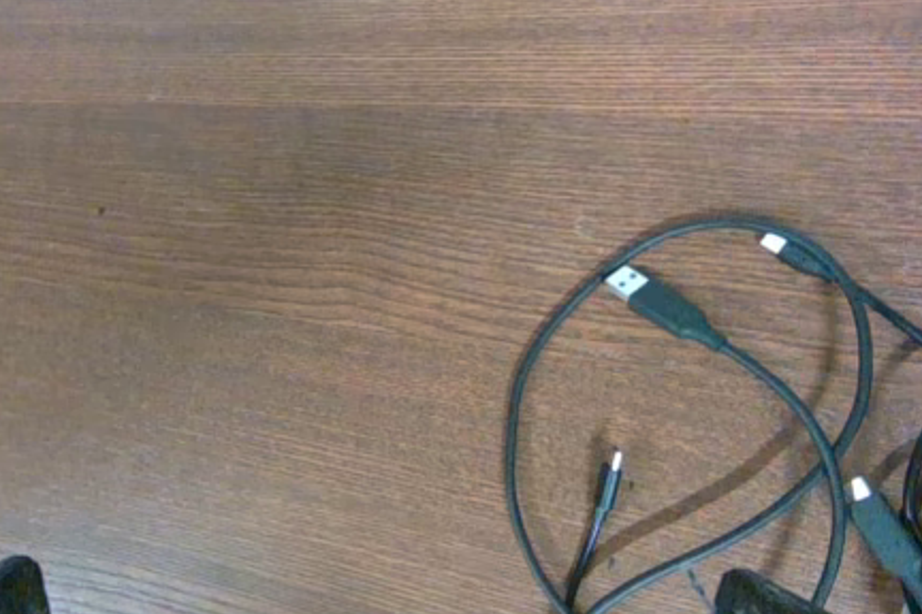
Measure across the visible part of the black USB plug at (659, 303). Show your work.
Real size ≈ 4.8 cm
Endpoints: (612, 275), (724, 342)
Apparent size = sqrt((724 - 612)^2 + (342 - 275)^2) = 131 px
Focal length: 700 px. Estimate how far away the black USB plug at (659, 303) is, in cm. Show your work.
Depth = focal length * real size / apparent size = 700 * 4.8 / 131 = 25.6 cm
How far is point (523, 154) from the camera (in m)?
0.303
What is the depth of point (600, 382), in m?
0.275
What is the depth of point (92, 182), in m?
0.377
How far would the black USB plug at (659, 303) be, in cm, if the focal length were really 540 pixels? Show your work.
Depth = focal length * real size / apparent size = 540 * 4.8 / 131 = 19.8 cm
